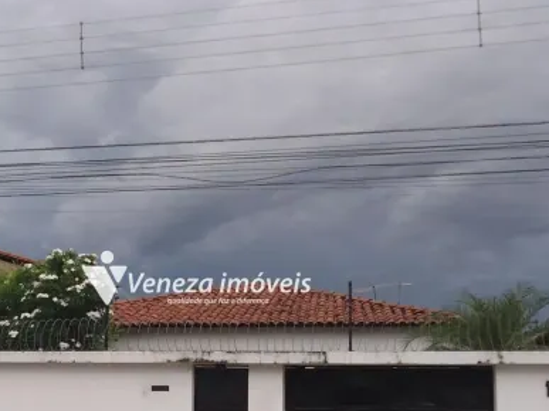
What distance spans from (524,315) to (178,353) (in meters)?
5.07

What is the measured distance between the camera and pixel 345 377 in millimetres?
12701

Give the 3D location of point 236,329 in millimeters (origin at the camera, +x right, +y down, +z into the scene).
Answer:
(-978, 3174, 22942)

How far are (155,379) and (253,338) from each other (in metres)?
10.2

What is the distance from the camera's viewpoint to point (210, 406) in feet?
41.7

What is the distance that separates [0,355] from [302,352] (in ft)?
14.7

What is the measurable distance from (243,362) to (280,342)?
10.2 metres

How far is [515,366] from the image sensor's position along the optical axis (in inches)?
488

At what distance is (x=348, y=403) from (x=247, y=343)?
31.5 ft

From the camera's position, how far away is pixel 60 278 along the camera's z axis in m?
18.2

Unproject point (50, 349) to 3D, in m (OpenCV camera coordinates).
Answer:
(-3.38, 2.18, 13.37)

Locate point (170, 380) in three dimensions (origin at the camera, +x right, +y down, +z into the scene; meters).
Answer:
(-1.48, 2.52, 12.80)

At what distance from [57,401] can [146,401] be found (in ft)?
4.46

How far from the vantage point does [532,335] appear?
526 inches

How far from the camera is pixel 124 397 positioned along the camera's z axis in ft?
42.2

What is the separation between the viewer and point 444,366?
41.0 ft

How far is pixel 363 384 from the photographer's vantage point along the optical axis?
12652mm

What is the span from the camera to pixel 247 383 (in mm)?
12747
